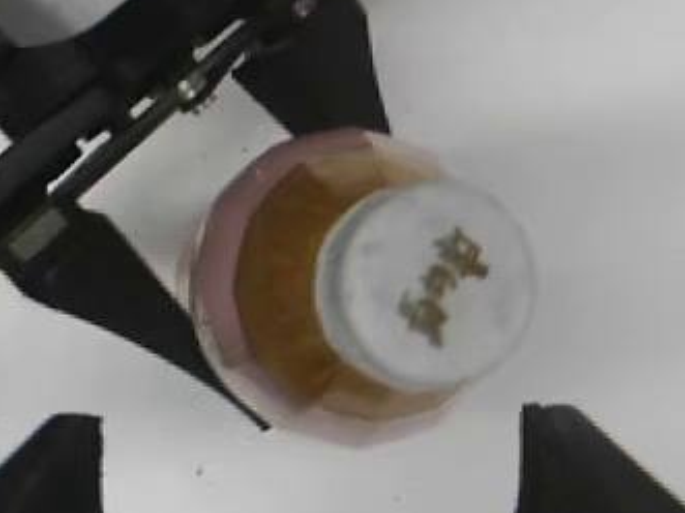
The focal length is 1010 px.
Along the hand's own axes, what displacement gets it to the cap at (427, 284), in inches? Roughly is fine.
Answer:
1 inch right / 1 inch up / 1 inch forward
